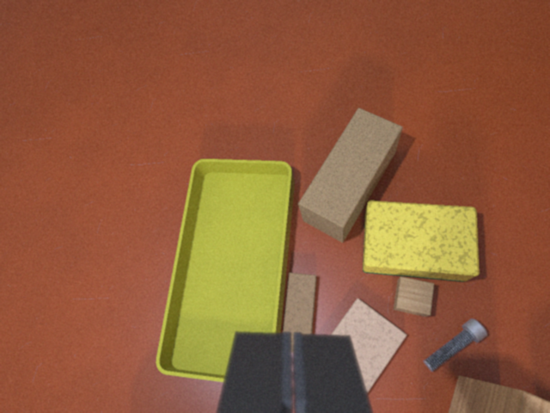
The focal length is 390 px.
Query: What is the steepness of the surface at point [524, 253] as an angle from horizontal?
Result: 0 deg
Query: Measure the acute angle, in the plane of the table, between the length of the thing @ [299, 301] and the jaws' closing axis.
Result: 85 deg
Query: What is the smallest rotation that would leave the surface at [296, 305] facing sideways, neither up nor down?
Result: 90 deg
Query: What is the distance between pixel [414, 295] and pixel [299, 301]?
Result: 10.8cm
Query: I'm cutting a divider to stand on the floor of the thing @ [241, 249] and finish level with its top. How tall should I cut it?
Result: 2.9cm
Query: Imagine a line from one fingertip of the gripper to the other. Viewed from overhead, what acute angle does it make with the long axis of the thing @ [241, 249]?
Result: 86 deg
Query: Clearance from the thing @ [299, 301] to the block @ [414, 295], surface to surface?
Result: 7.6cm
